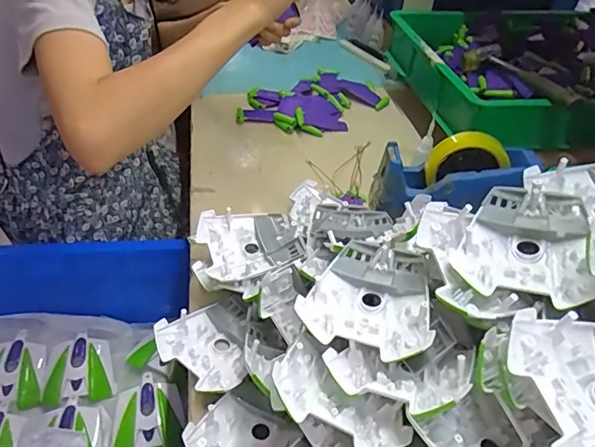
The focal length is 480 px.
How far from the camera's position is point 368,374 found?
35.7 cm

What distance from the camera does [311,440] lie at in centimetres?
36.1

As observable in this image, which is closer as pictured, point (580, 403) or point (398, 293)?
point (580, 403)

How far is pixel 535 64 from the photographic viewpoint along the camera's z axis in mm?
811

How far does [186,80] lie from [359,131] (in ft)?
1.306

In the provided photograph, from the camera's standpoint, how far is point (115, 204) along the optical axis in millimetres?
742

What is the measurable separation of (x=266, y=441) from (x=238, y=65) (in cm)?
78.6

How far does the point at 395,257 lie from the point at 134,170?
0.476 meters

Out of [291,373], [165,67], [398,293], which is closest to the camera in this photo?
[291,373]

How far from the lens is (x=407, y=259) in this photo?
1.394 ft

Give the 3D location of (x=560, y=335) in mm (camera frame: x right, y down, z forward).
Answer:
(160, 68, 302)

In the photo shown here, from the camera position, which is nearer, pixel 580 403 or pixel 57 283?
pixel 580 403

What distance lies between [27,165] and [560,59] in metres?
0.872

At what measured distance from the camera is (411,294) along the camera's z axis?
0.397m

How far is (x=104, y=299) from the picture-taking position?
71.6 cm

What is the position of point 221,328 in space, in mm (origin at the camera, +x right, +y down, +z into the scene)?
(-79, 109, 497)

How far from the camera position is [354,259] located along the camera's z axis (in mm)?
430

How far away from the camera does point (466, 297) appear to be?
0.360 m

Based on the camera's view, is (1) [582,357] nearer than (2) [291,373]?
Yes

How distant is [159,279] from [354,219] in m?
0.322

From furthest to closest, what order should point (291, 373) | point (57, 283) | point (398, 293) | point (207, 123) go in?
1. point (207, 123)
2. point (57, 283)
3. point (398, 293)
4. point (291, 373)

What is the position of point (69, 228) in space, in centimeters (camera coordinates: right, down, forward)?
(-34.6, 0.8, 71.2)

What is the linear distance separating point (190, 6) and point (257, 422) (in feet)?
2.180
